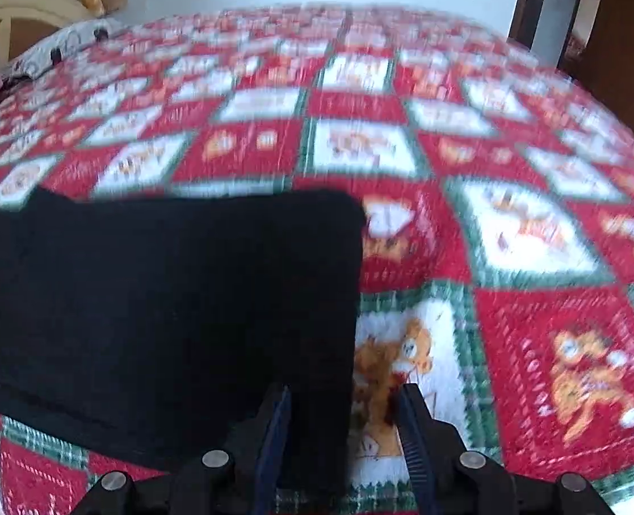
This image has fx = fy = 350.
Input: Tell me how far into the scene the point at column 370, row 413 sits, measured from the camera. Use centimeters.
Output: 12.0
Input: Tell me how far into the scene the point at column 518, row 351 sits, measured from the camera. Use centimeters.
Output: 12.7
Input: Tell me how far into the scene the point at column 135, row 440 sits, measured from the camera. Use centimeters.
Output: 11.3
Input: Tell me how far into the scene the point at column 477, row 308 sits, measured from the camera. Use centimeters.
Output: 14.5
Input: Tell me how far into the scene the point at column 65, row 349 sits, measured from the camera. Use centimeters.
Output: 13.7
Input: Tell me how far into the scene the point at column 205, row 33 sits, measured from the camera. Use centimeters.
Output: 72.4
